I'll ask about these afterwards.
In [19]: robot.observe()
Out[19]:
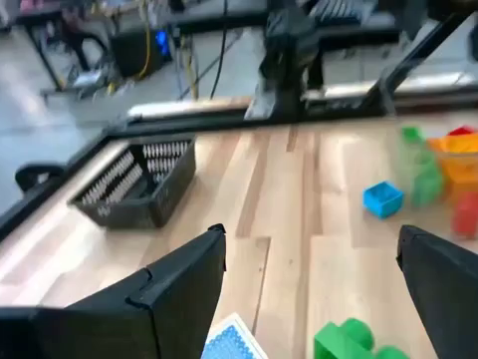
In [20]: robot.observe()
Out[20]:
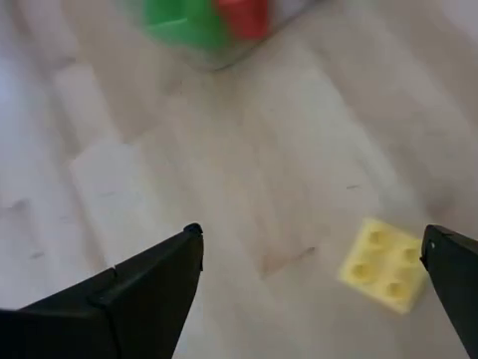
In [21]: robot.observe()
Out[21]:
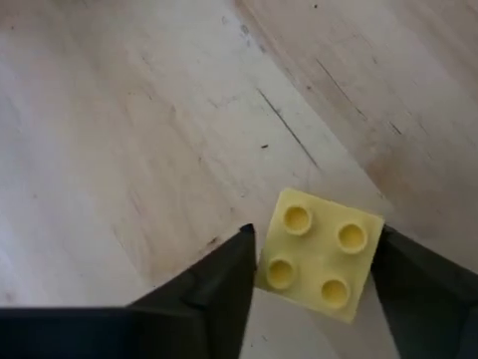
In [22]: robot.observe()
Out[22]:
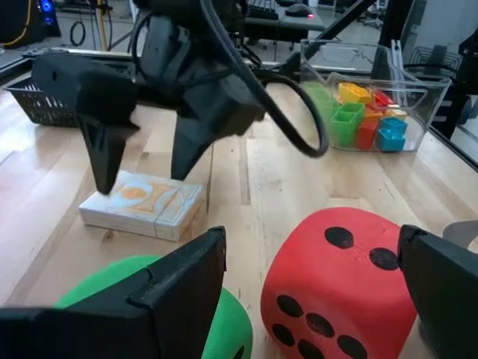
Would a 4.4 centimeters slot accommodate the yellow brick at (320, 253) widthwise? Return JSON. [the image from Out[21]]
{"answer": true}
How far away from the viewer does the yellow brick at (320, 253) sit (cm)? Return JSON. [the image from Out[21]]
{"answer_cm": 8.7}
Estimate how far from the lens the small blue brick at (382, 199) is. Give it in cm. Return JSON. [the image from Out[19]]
{"answer_cm": 35.5}
